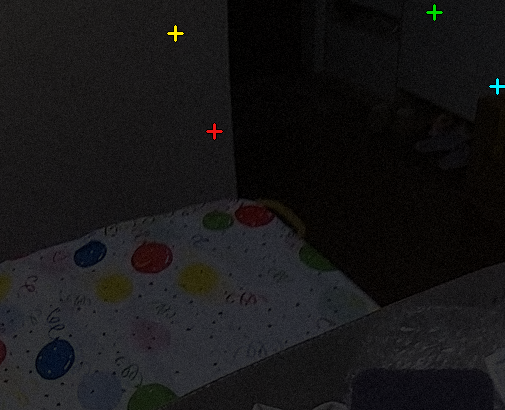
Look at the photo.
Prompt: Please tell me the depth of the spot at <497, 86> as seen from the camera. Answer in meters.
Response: The spot at <497, 86> sits about 2.02 m away.

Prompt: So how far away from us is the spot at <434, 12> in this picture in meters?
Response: Estimated at 2.22 m.

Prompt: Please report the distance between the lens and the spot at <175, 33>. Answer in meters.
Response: Roughly 1.23 m from the viewpoint.

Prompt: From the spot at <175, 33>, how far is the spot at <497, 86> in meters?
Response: Somewhere around 1.35 m.

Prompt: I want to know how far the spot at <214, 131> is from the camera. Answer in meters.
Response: Maybe 1.39 m.

